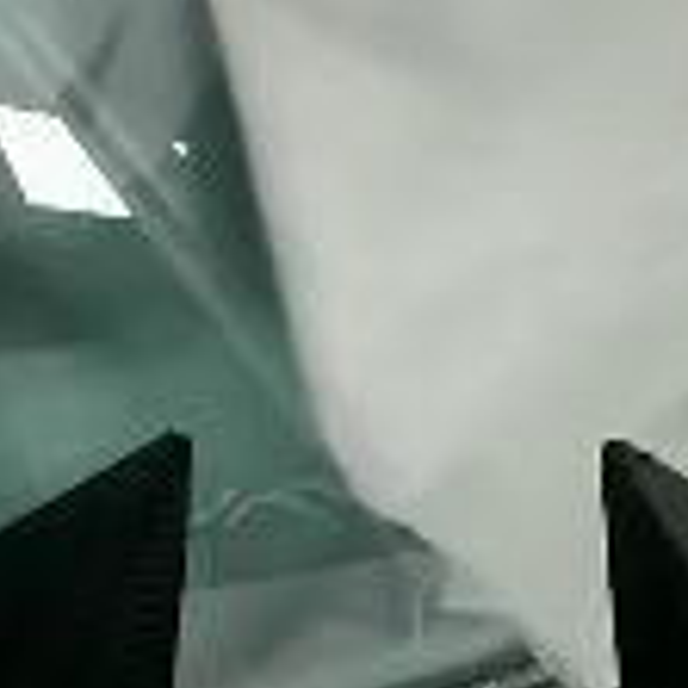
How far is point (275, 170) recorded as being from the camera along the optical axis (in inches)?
7.22

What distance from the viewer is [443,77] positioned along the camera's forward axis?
190 mm

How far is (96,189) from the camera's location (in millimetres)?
166

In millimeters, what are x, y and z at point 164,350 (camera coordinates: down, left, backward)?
(1, 23, -197)

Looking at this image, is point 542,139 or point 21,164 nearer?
point 21,164

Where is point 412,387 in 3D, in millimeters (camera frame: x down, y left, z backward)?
(7, -11, -248)

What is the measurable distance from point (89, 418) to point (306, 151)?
4.6cm

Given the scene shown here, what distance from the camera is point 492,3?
0.186 metres

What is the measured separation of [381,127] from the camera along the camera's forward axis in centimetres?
19.0

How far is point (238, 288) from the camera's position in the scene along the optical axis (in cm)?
19.7

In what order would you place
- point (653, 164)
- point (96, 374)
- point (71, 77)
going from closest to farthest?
point (71, 77) → point (96, 374) → point (653, 164)

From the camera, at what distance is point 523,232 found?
23.2cm

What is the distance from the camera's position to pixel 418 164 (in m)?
0.201

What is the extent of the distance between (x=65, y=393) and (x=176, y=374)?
18mm

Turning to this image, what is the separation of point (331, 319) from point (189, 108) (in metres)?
0.057

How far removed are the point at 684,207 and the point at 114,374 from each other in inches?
4.54

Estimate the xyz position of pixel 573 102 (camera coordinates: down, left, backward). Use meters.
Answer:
(-0.035, -0.033, -0.214)

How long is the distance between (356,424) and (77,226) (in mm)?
87

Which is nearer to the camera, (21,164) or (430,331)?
(21,164)

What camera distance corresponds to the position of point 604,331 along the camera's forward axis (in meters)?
0.279

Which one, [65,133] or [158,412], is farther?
[158,412]

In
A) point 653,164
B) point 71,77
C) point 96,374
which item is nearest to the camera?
point 71,77
